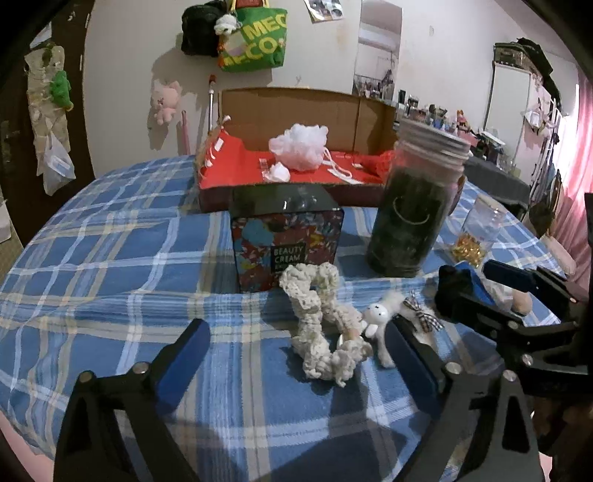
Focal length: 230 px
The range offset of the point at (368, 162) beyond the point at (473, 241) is 182 millimetres.
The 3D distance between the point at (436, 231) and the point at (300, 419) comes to 159 millimetres.
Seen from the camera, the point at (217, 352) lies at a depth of 124 millimetres.
